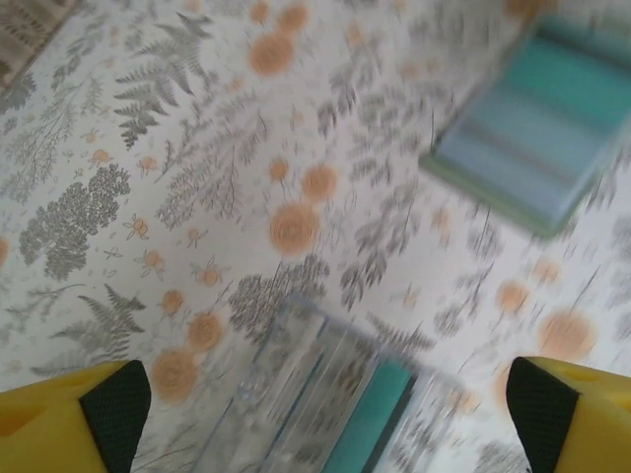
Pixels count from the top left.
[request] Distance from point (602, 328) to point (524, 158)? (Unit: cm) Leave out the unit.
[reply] 11.9
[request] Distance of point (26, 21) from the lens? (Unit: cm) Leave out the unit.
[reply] 44.9
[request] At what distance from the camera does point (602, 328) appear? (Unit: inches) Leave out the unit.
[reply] 9.2
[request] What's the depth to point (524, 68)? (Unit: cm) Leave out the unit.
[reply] 28.3
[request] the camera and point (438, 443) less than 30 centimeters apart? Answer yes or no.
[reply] yes
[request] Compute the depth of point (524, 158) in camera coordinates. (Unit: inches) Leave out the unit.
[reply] 10.3
